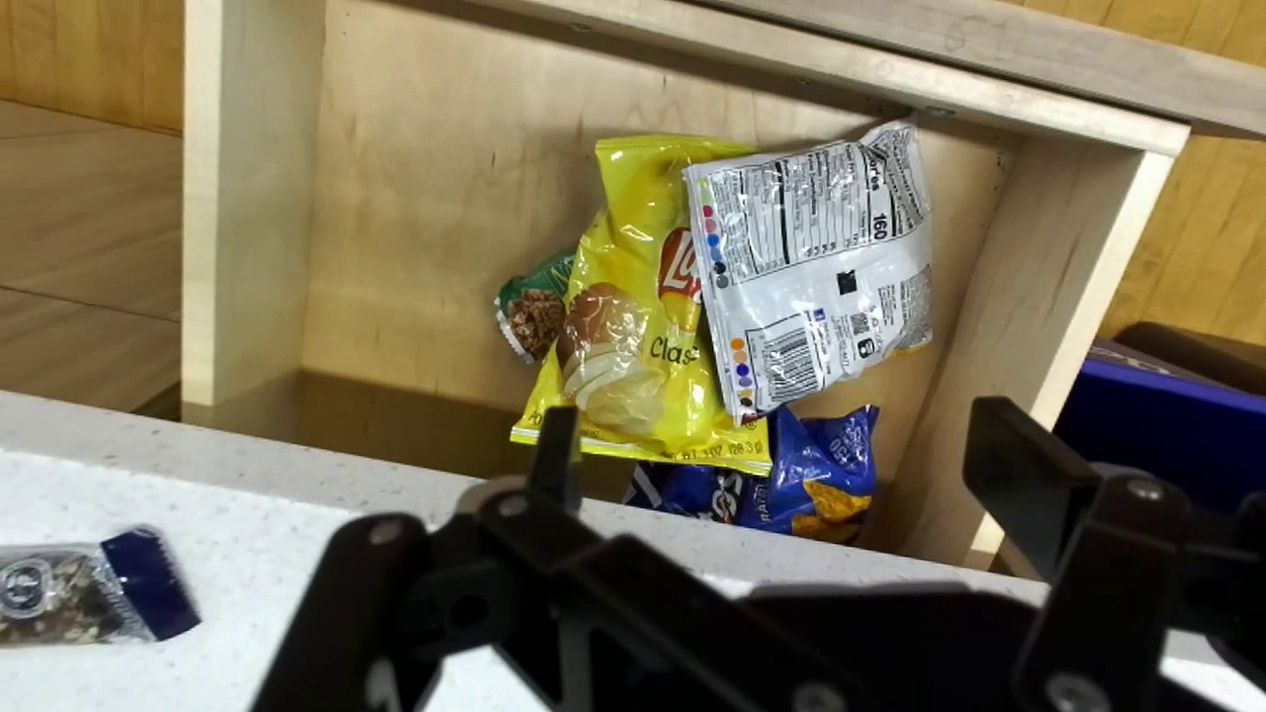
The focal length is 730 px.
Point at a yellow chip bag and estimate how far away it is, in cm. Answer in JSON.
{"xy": [630, 369], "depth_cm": 33.4}
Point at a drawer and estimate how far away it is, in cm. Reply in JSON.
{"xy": [398, 125], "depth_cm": 36.2}
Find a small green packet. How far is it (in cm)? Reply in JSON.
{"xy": [529, 300], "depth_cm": 36.8}
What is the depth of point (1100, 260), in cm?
28.8
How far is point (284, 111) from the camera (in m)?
0.321
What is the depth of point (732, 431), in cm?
36.1
